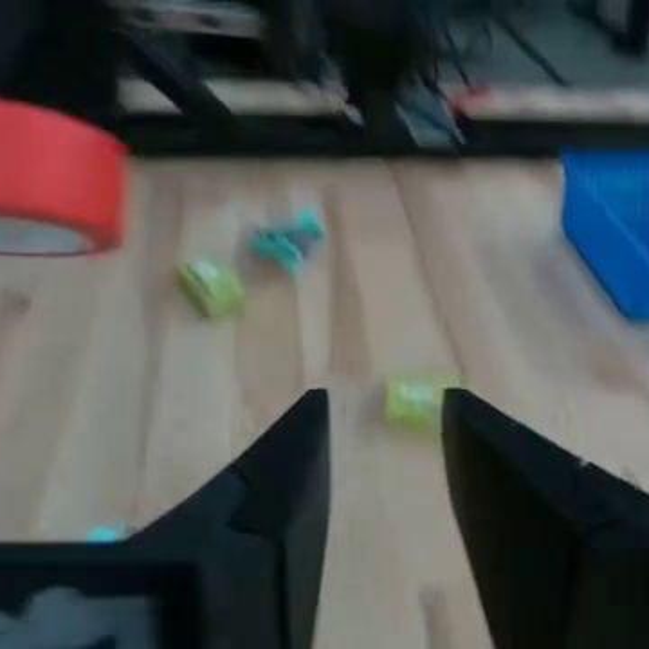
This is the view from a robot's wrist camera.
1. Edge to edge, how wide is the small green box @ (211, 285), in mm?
34 millimetres
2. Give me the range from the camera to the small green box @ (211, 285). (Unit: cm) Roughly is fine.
39 centimetres
